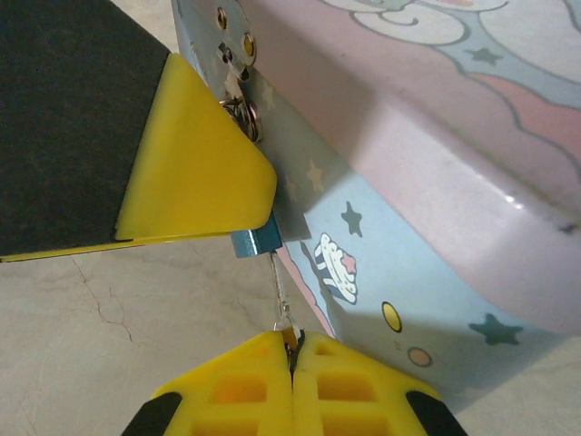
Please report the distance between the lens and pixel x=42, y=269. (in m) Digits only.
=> 0.208
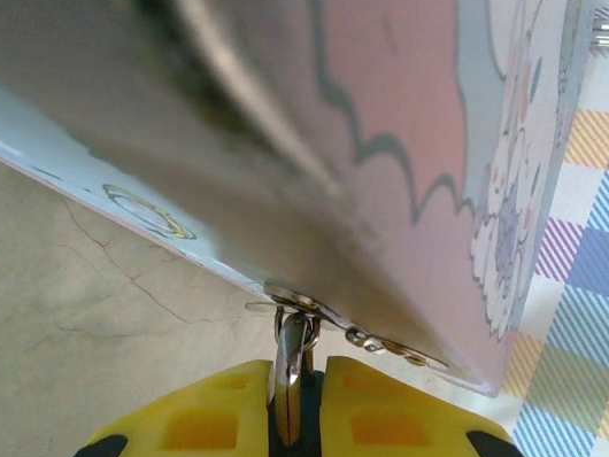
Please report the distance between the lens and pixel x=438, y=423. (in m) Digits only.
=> 0.067
